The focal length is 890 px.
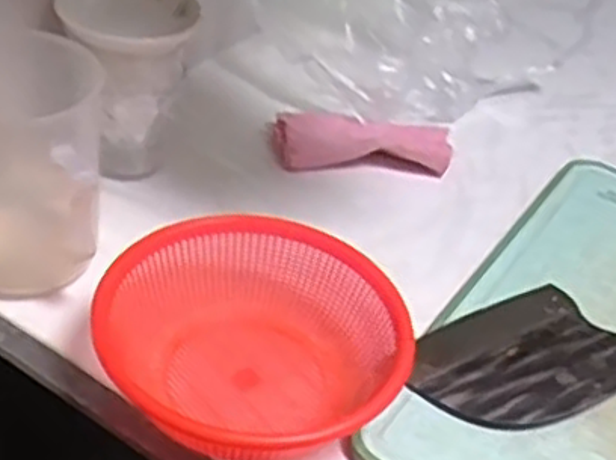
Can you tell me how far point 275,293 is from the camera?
2.002 ft

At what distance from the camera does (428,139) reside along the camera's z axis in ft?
2.55

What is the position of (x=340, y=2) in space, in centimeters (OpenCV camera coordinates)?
(2.7, -19.1, 76.8)

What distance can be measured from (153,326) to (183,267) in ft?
0.19

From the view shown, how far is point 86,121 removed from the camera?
53.8 cm

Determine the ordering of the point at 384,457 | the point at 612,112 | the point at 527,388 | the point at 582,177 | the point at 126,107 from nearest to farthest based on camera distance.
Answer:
the point at 384,457
the point at 527,388
the point at 126,107
the point at 582,177
the point at 612,112

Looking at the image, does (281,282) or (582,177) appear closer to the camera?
(281,282)

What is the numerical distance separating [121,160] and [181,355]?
187 millimetres

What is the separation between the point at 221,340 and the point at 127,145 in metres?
0.18

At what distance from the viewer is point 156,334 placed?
55.3 cm

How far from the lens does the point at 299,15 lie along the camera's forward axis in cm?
78.5

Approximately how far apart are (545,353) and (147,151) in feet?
1.07

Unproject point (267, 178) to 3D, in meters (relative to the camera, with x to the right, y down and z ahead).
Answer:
(-0.033, -0.041, 0.724)

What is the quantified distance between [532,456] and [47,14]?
417 millimetres

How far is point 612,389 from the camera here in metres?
0.57

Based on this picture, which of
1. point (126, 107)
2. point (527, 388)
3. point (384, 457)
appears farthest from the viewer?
point (126, 107)

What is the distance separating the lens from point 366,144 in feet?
2.50

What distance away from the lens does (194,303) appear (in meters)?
0.59

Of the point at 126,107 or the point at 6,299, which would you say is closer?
the point at 6,299

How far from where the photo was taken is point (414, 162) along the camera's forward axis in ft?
2.53

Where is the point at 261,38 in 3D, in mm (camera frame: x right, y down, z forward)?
(-43, -178, 839)

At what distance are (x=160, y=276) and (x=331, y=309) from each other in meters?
0.11

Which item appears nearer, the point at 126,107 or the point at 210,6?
the point at 126,107
